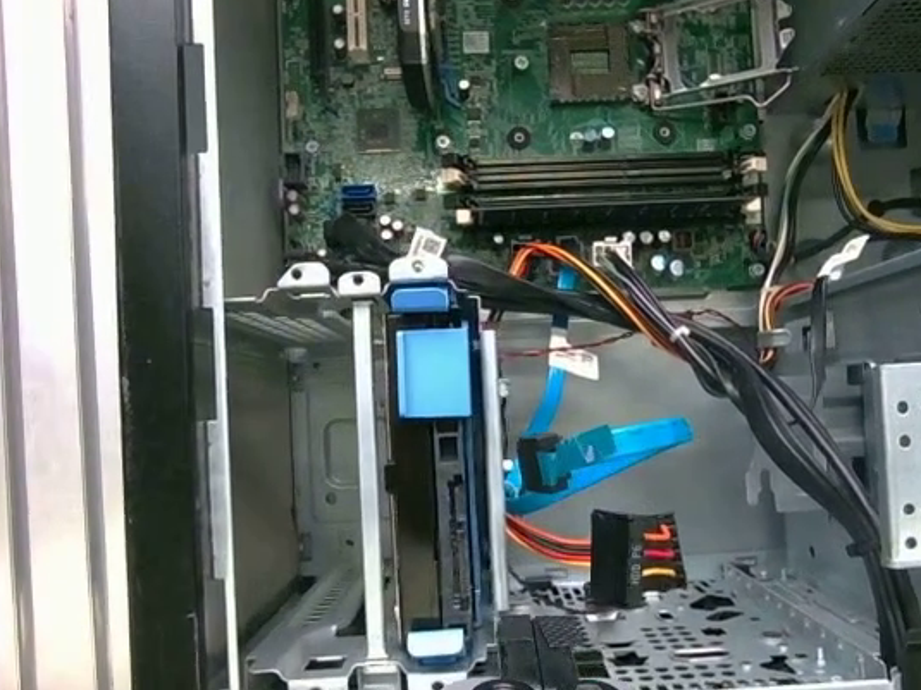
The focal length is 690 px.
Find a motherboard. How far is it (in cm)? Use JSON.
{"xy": [465, 100], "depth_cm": 34.7}
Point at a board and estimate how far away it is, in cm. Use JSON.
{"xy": [353, 128], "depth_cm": 34.6}
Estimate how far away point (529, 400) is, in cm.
35.9
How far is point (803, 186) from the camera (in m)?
0.357
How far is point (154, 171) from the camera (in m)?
0.187
